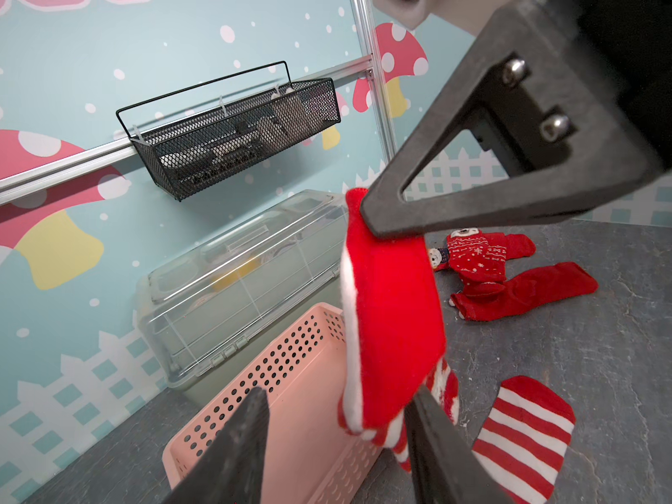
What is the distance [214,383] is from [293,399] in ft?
0.416

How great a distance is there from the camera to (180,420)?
506mm

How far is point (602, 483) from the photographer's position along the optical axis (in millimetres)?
280

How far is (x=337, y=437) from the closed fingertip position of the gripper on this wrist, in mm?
350

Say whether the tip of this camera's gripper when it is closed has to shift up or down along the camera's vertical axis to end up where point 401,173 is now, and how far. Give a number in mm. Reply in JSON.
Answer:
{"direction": "up", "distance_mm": 75}

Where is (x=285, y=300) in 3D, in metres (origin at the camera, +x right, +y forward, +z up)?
(-0.088, 0.495, -0.079)

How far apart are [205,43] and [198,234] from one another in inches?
14.77

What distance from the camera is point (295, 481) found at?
36.3 cm

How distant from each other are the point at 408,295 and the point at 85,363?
0.679 metres

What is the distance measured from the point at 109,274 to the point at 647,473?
30.91 inches

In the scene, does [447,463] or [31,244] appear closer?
[447,463]

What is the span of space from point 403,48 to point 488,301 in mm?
691

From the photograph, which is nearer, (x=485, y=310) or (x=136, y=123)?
(x=485, y=310)

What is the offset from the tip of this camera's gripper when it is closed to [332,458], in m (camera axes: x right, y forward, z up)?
(-0.004, 0.274, -0.202)

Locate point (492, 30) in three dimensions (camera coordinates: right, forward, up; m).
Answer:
(0.052, 0.091, 0.068)

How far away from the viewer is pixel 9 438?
1.566 feet

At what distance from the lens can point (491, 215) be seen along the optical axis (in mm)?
91

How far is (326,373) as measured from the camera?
486 mm

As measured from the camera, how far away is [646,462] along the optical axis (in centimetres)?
28.2

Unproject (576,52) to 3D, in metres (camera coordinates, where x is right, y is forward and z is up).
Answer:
(0.071, 0.082, 0.055)

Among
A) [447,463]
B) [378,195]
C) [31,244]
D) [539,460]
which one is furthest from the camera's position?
[31,244]

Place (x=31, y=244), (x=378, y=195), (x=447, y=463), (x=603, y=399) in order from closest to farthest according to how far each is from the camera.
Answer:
(x=447, y=463), (x=378, y=195), (x=603, y=399), (x=31, y=244)

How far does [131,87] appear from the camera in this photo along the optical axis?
0.510m

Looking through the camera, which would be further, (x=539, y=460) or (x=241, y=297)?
(x=241, y=297)

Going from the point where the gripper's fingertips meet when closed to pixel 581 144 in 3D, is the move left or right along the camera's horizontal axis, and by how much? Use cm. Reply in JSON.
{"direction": "right", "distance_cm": 7.1}

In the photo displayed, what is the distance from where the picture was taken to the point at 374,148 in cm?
94.6

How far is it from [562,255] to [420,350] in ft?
2.010
